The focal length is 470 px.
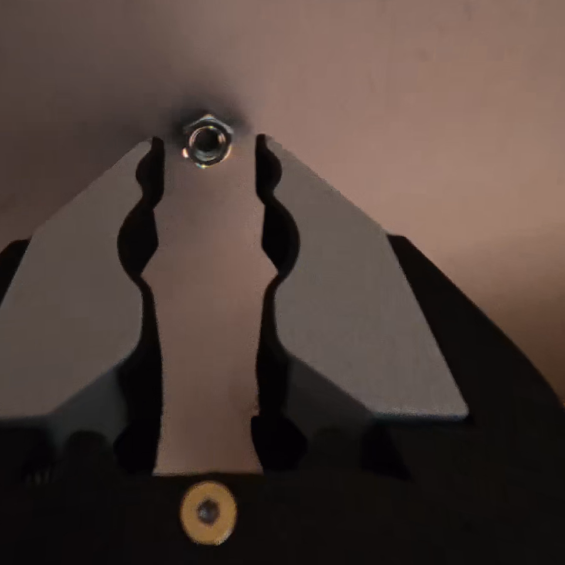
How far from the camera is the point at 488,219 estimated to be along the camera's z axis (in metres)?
0.196

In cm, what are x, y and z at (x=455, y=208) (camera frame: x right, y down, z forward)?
(6.4, -3.2, 19.0)

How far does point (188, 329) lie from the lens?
7.53 inches

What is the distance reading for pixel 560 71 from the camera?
170mm

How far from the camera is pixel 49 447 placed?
66 mm

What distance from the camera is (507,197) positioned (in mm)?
192

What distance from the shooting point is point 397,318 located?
84 mm

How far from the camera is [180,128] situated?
148 millimetres

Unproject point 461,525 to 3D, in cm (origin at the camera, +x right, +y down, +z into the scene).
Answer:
(1.8, 2.3, 5.9)

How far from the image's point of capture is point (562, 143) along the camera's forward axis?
7.30 inches

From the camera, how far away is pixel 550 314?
9.00 inches
